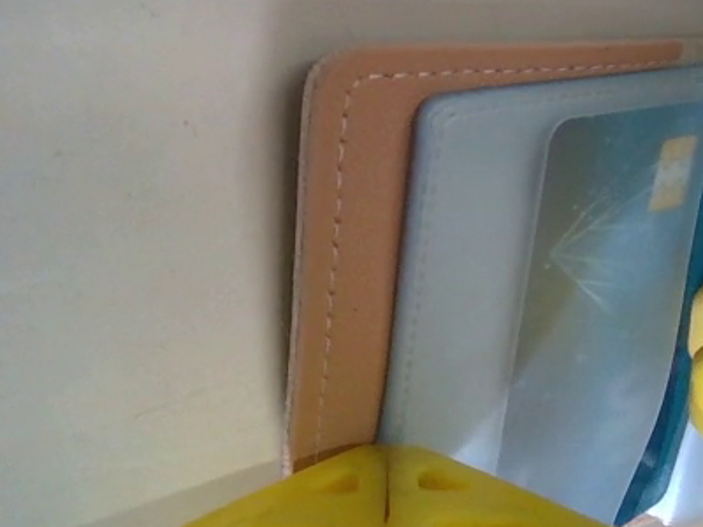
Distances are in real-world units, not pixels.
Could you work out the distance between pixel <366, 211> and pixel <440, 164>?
Taking depth into account, pixel <366, 211> and pixel <440, 164> are 0.4 inches apart.

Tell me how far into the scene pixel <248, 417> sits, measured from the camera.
Along the camera's viewing axis, pixel <248, 417> is 3.3 inches out.

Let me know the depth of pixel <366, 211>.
From the lens, pixel <366, 211> is about 2.9 inches away.

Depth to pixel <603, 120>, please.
The camera sees pixel <603, 120> at a depth of 3.4 inches.

